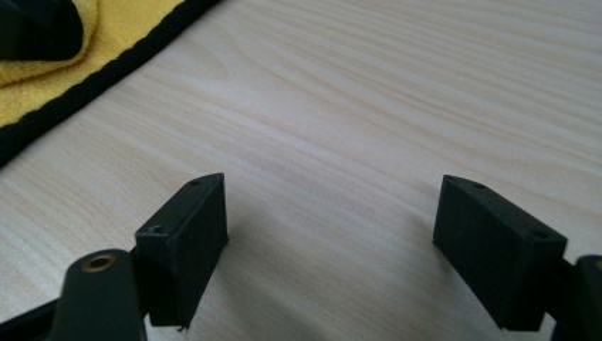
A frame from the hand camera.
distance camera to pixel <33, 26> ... 4.8 inches
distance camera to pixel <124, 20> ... 6.3 inches
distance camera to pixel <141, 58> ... 5.9 inches
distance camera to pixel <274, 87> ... 5.5 inches
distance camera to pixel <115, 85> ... 5.6 inches
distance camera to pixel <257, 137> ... 5.0 inches
